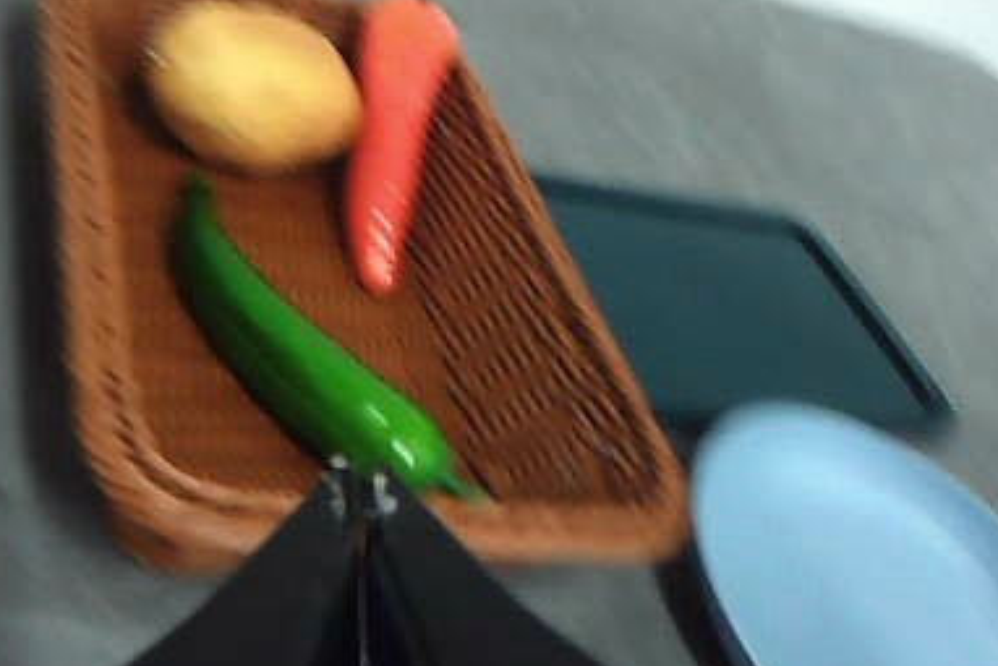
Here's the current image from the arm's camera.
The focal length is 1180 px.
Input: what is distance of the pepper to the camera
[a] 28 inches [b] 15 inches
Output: b
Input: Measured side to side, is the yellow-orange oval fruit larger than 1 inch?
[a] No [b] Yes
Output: b
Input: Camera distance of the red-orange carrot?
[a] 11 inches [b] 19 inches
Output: b
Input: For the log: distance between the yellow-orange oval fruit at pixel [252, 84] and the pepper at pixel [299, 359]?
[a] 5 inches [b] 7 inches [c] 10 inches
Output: a
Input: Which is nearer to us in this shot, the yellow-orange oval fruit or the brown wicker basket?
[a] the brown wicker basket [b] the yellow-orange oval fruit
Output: a
